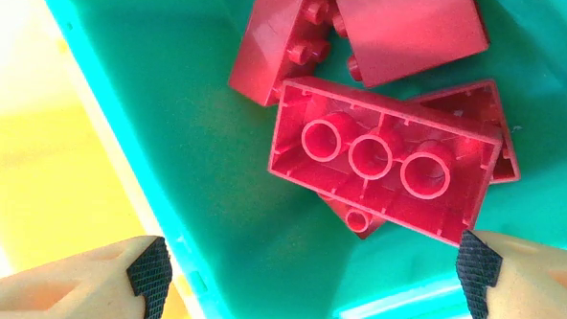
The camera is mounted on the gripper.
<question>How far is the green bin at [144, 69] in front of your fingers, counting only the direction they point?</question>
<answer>5.6cm</answer>
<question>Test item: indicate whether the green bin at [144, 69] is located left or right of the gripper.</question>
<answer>left</answer>
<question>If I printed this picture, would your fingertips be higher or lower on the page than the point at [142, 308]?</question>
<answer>higher</answer>
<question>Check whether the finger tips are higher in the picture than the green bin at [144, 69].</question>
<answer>no</answer>
